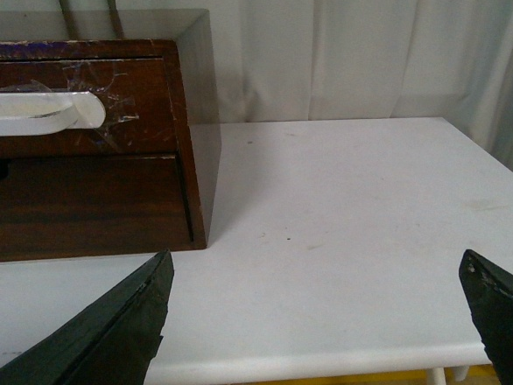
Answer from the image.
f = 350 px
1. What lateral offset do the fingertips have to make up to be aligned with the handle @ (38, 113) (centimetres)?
20.3 left
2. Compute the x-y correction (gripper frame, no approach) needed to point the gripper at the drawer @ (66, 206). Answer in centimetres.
21.1 left, then 11.7 down
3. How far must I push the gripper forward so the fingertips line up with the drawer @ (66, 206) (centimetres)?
19.5
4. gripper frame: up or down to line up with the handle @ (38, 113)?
down
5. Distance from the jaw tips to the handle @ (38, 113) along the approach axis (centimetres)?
19.0
